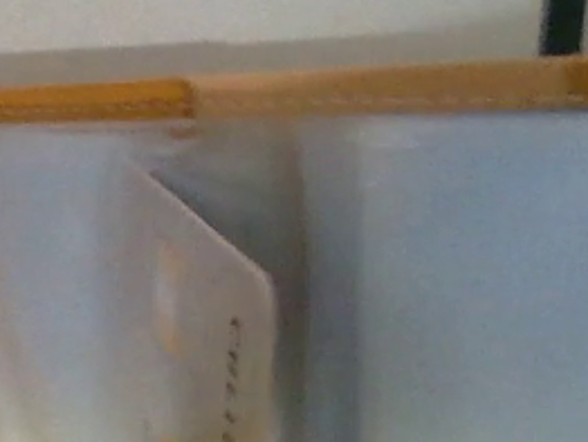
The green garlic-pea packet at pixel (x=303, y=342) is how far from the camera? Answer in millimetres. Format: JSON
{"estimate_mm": null}
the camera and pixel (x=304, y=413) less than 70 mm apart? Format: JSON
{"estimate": false}
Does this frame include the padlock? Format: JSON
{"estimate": false}
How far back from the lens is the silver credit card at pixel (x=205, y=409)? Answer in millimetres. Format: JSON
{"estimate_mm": 83}
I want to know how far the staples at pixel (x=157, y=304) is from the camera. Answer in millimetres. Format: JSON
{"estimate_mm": null}
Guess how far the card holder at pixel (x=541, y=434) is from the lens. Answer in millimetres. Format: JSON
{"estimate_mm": 83}
